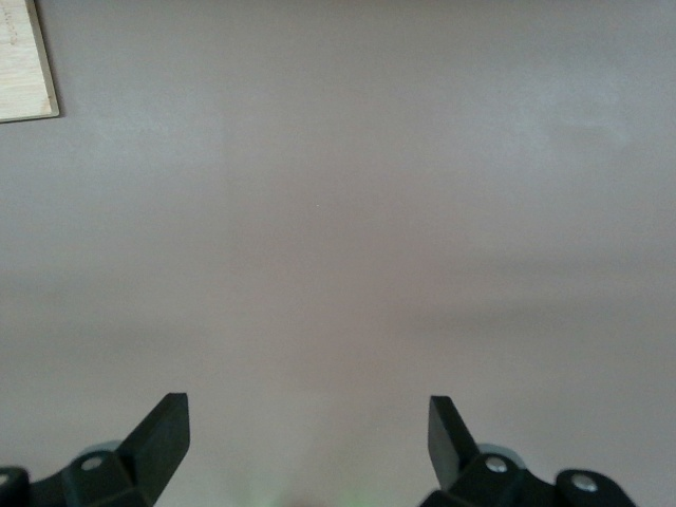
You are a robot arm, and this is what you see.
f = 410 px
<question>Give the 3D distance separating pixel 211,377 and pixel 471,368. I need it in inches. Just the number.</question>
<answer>16.2</answer>
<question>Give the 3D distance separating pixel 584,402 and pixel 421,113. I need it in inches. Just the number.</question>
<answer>21.0</answer>
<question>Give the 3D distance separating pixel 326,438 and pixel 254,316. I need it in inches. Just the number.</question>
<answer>9.4</answer>
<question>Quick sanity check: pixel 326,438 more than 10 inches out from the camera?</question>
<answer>Yes.</answer>
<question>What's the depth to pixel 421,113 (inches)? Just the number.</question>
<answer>22.4</answer>
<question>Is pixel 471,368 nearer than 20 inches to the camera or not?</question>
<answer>No.</answer>
